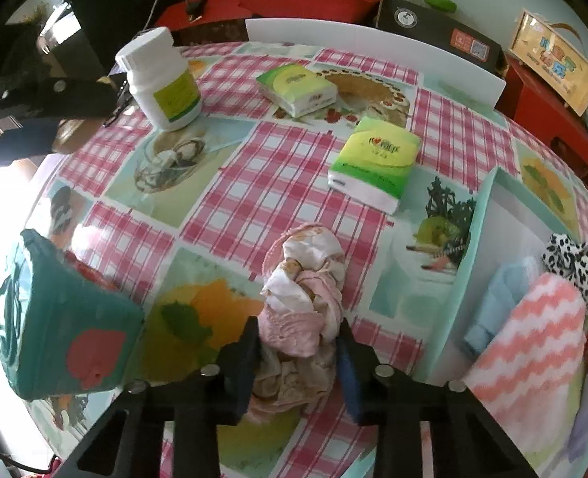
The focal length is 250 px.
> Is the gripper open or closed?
Closed around a cloth
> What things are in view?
A bundled cloth, two small green and white boxes, a white bottle with a green label, a teal container and a bin of fabrics are on a patterned tablecloth.
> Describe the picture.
A black gripper is at a bundled pinkish cloth on a table with a checked, patterned cover, with small boxes, a bottle and a bin of fabrics around it.
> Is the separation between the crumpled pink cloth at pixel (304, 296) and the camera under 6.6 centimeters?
no
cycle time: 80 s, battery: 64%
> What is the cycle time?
The cycle time is 80 s.
